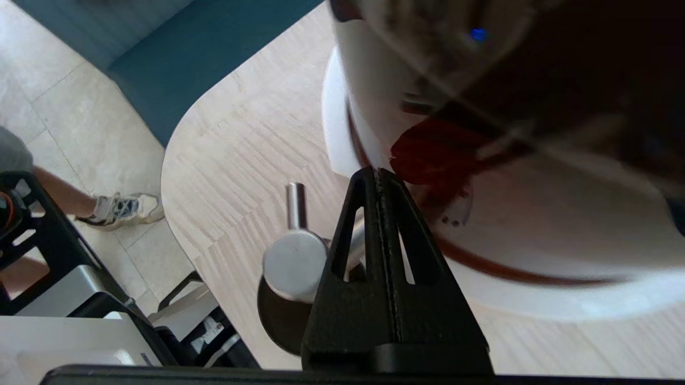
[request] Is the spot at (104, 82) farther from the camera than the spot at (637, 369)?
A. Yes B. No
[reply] A.
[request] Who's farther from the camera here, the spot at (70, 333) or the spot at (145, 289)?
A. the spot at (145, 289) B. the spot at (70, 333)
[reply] A.
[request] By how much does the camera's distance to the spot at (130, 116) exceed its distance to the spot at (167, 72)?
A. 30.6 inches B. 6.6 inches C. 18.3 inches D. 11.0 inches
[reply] C.
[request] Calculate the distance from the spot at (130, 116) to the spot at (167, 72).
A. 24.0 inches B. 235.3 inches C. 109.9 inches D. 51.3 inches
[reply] A.
